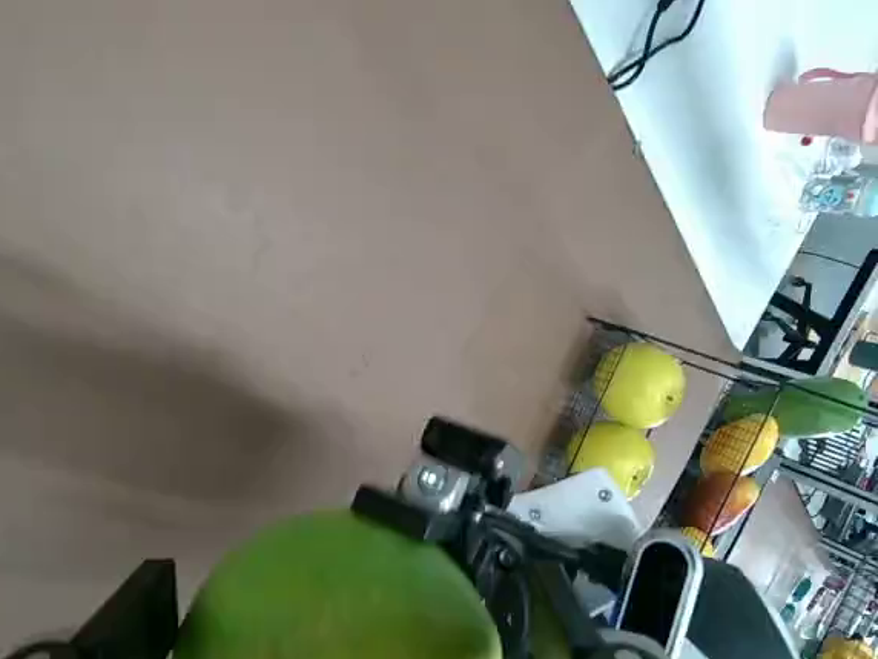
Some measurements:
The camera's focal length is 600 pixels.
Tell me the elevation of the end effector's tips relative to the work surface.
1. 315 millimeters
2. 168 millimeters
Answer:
1.
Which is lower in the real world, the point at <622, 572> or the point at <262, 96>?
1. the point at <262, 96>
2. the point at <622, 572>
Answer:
1.
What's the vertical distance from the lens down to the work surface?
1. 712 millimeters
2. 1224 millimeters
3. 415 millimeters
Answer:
3.
